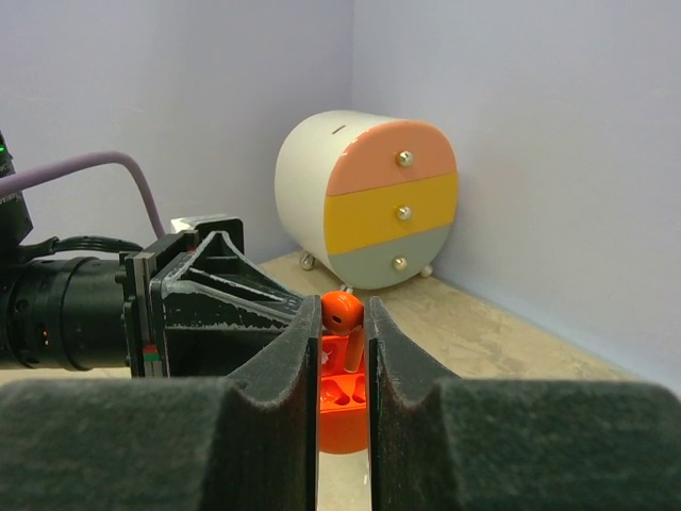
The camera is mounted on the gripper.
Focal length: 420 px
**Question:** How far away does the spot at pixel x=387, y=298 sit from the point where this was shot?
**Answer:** Approximately 63.0 centimeters

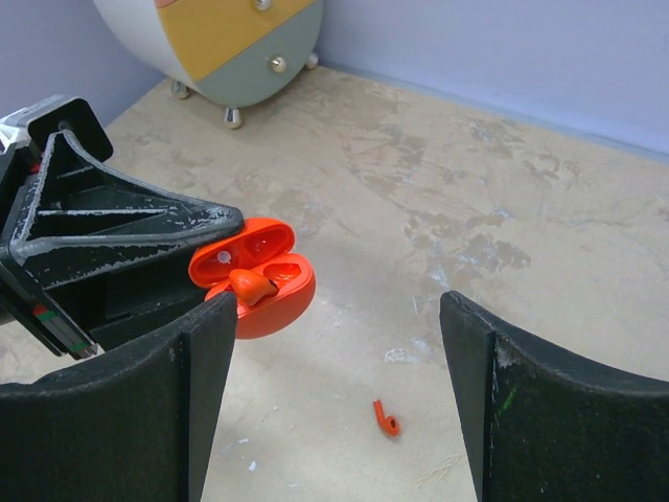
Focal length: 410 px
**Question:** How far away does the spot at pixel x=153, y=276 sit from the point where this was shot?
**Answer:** Approximately 18.8 centimeters

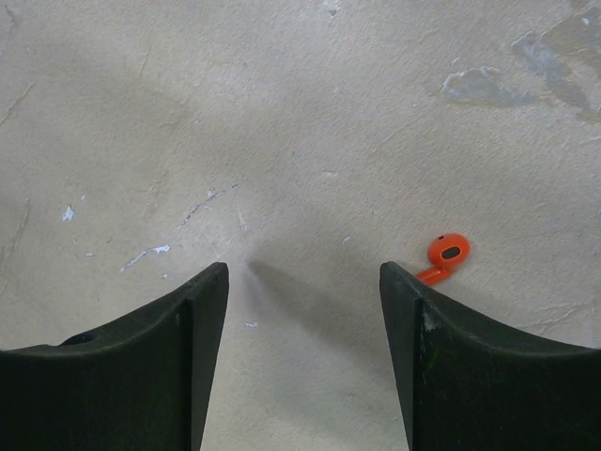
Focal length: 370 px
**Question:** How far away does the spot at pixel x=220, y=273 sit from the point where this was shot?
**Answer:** Approximately 13.2 centimeters

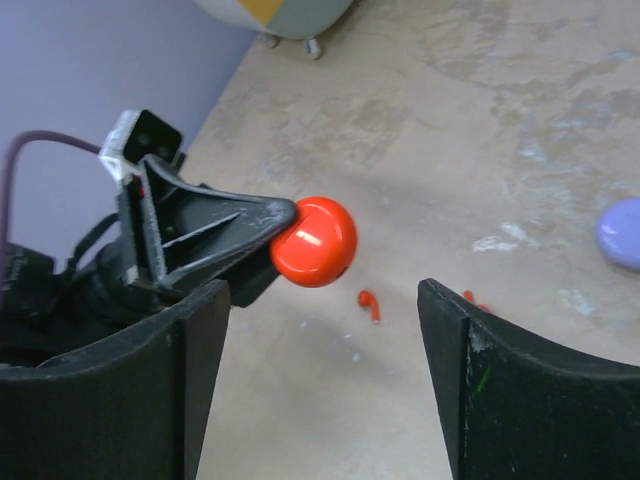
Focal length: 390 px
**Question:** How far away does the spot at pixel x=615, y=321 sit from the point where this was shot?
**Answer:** Approximately 25.9 centimeters

